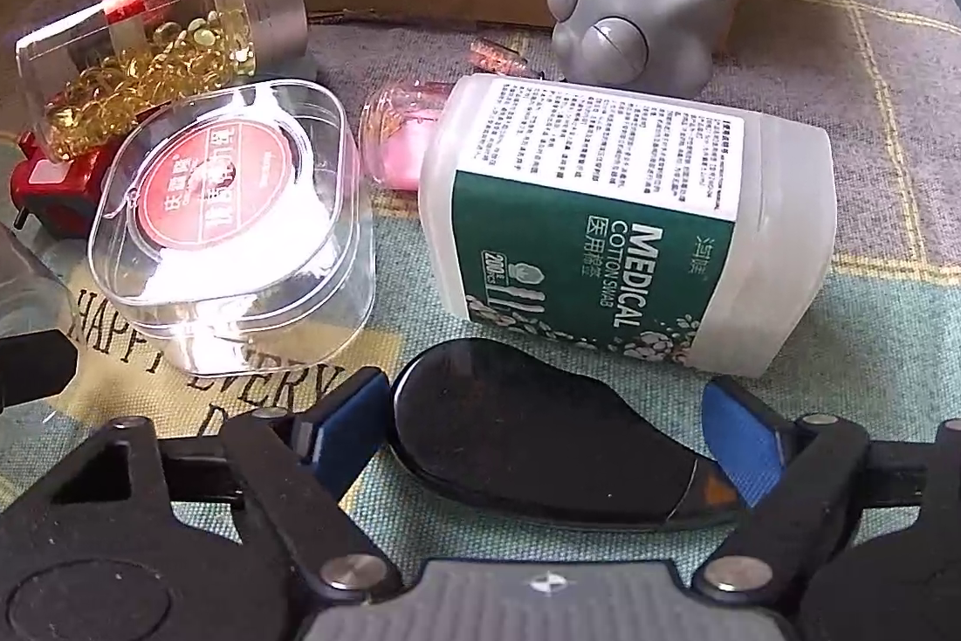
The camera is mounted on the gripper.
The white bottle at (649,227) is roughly 8.1 cm across.
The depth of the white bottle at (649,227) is 11.9 cm.
